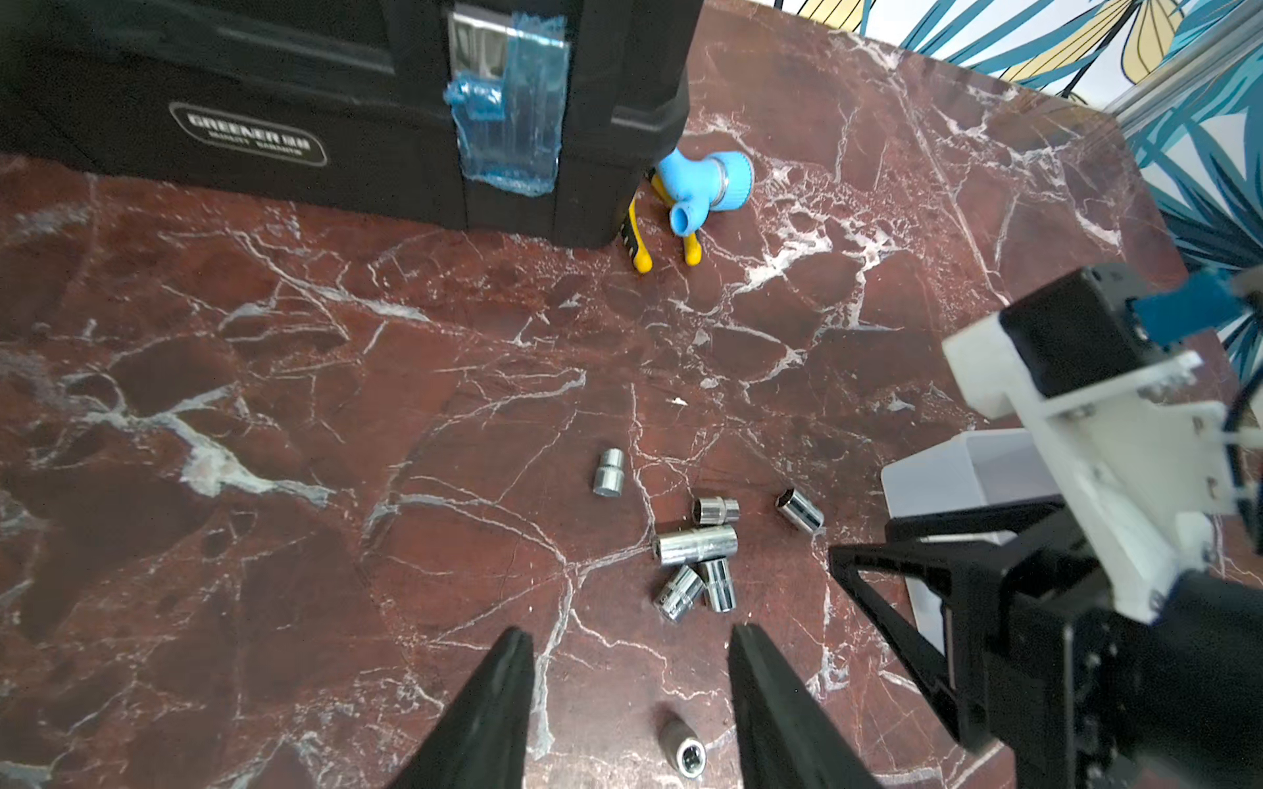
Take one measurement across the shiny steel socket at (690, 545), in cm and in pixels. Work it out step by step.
Physical size ≈ 5.0 cm
Edge pixels: (654, 552), (736, 538)
Size in pixels = √((736 - 654)² + (552 - 538)²) = 83 px
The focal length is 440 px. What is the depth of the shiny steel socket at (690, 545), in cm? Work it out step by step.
Depth = focal length × physical size / size in pixels = 440 × 5.0 / 83 = 26.5 cm
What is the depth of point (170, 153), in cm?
22.6
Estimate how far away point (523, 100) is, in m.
0.186
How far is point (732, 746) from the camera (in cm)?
23.8
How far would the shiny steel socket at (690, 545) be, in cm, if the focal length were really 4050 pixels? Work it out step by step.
Depth = focal length × physical size / size in pixels = 4050 × 5.0 / 83 = 244.0 cm
